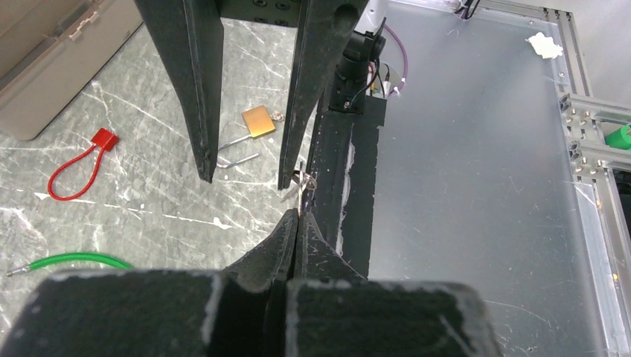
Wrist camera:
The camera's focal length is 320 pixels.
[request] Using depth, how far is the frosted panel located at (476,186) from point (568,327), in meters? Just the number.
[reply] 0.260
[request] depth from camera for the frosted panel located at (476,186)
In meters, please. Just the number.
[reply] 0.590
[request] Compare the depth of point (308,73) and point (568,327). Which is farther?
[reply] point (568,327)
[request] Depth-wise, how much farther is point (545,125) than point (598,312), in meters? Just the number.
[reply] 0.145
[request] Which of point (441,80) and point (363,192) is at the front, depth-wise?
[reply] point (363,192)
